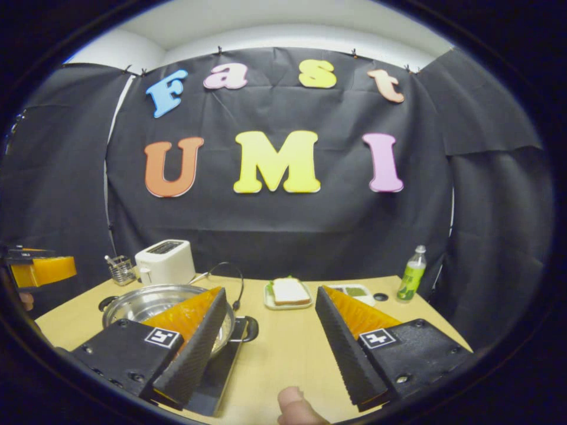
Find out if the point at x=234, y=239 is farther than 200 centimetres from the camera
Return a boolean.
False
Verify: the point at x=283, y=287 has smaller depth from the camera than the pot at x=139, y=304. Return a boolean.
False
Please verify whether the lens is less than 53 centimetres from the point at x=225, y=237. Return a boolean.
False
Looking at this photo, what's the depth of the point at x=333, y=85? No need to be exact.
About 75 centimetres
Estimate the distance that separates the pot at x=139, y=304 and the point at x=333, y=85. No need to be exact.
About 124 centimetres
Give me the range from the camera to the point at x=374, y=162. No need to be exact.
About 76 centimetres
how far is the point at x=225, y=237 from the point at x=370, y=108 in real life
No need to be exact.
About 99 centimetres
